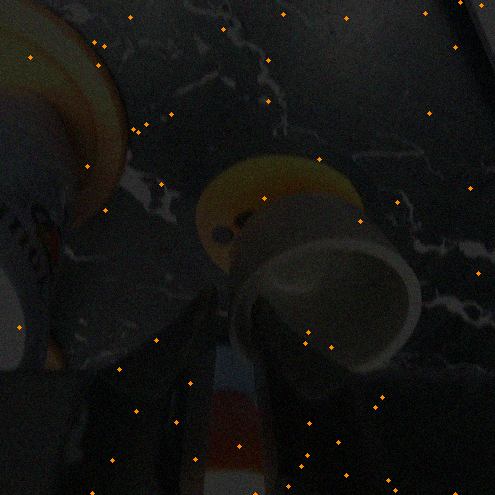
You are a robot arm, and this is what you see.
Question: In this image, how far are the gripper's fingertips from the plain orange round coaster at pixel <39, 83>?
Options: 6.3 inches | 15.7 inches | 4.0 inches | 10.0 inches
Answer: 4.0 inches

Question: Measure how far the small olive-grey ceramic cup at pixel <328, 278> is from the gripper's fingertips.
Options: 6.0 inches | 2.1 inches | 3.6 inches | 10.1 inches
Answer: 2.1 inches

